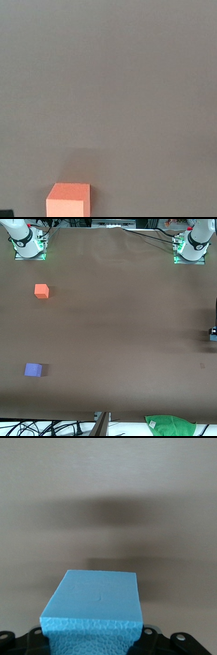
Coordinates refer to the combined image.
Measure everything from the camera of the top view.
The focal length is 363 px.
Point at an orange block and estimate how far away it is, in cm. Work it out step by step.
Location: (68, 209)
Endpoints: (46, 209), (91, 209)
Size in the image = 91 - 46 = 45 px
Actual size ≈ 7.4 cm
Distance = focal length * actual size / size in the image = 363 * 7.4 / 45 = 59.7 cm
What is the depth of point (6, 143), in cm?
61.5
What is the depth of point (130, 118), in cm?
60.4
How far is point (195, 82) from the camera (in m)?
0.59
